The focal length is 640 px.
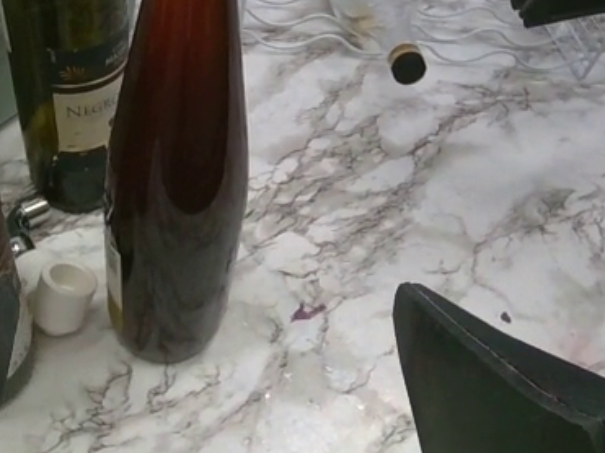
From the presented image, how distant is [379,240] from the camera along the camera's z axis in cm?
50.4

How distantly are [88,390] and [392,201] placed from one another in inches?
11.08

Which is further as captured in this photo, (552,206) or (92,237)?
(552,206)

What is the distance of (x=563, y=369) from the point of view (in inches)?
3.91

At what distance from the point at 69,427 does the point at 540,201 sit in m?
0.421

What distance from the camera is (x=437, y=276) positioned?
1.617ft

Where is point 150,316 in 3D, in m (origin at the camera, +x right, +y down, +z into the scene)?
(-0.086, 0.051, 0.355)

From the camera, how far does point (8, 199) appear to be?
1.491 ft

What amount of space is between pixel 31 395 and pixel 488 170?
417 millimetres

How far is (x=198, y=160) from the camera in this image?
10.83 inches

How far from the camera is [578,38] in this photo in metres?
0.760

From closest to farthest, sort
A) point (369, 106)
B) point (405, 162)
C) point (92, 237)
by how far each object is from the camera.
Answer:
point (92, 237)
point (405, 162)
point (369, 106)

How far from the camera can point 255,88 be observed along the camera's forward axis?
0.591 m

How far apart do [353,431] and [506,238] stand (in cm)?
22.0

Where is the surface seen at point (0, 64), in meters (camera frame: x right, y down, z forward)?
(-0.217, -0.117, 0.438)

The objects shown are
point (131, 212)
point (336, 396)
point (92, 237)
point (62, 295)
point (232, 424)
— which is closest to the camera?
point (131, 212)

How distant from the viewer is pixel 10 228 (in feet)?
1.382

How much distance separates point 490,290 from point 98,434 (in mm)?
298

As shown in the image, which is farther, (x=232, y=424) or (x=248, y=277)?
(x=248, y=277)

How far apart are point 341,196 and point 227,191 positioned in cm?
23.8

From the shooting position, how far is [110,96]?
393 millimetres

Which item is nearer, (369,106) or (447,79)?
(369,106)

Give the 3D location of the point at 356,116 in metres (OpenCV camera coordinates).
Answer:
(0.048, -0.101, 0.594)
